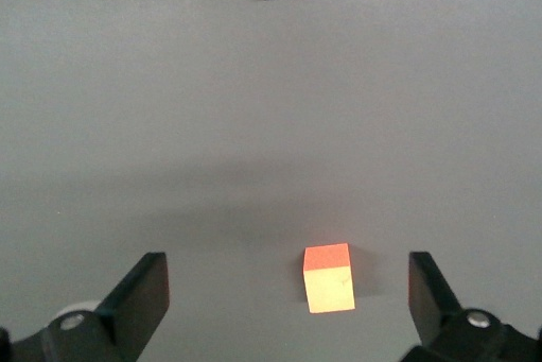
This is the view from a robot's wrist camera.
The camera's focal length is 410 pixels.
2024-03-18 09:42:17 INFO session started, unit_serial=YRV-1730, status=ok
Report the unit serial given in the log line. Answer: YRV-1730
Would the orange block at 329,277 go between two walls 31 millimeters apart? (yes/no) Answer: No.
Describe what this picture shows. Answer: A small block with an orange face and a pale yellow face sits on a plain grey surface, between two dark gripper fingers at the bottom corners.
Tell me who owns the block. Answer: The photo can't show who owns the block.
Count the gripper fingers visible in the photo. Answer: There are two gripper fingers visible.
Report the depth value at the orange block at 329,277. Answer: Approximately 532 millimeters.
